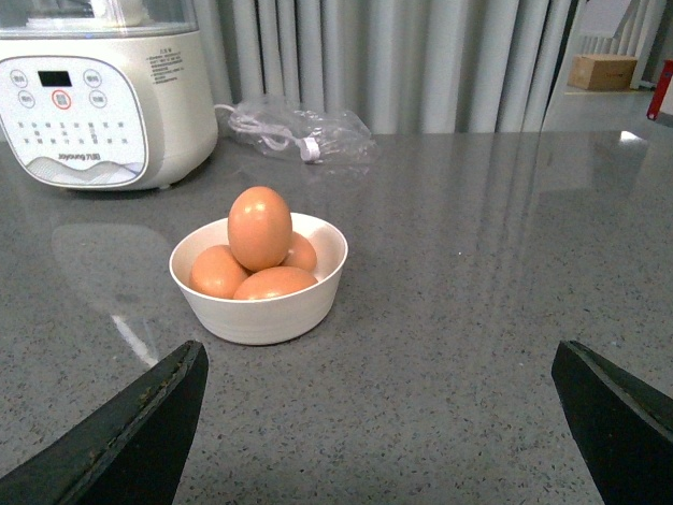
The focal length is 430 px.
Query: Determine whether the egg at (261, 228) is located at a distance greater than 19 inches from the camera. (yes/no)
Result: No.
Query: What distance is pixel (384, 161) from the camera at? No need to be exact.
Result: 23 inches.
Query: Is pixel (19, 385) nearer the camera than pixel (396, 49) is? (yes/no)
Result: Yes.
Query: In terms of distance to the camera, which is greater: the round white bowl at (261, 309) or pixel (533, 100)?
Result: Pixel (533, 100).
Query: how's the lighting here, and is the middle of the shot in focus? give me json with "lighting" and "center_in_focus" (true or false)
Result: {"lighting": "soft and fairly even indoor light", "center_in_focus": true}
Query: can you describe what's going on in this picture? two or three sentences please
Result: a white bowl holding several brown eggs sits on a dark speckled tabletop, with two dark gripper fingers reaching in from the bottom corners. behind it there's a white kitchen appliance with a small display and buttons, plus a clear plastic bag with a white cable. pale curtains hang in the background, and a cardboard box is off to the right.
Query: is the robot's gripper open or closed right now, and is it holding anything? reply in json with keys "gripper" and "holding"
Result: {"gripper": "open", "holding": null}
